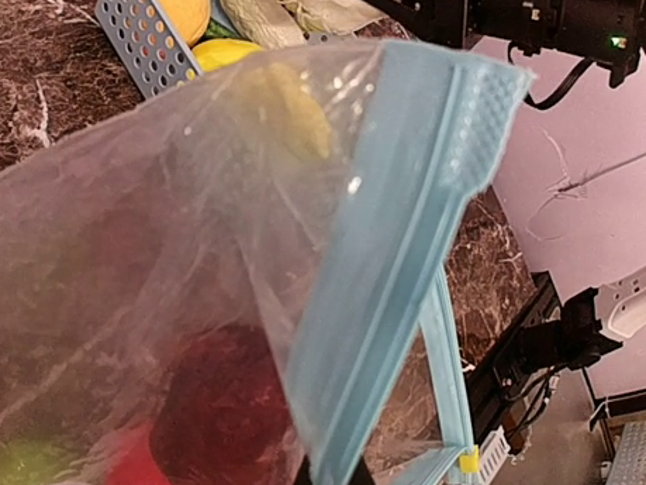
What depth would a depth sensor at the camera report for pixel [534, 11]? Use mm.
259

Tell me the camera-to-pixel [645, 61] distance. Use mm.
590

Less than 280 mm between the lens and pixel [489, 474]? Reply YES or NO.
NO.

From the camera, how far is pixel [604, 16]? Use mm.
237

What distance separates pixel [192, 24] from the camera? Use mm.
343

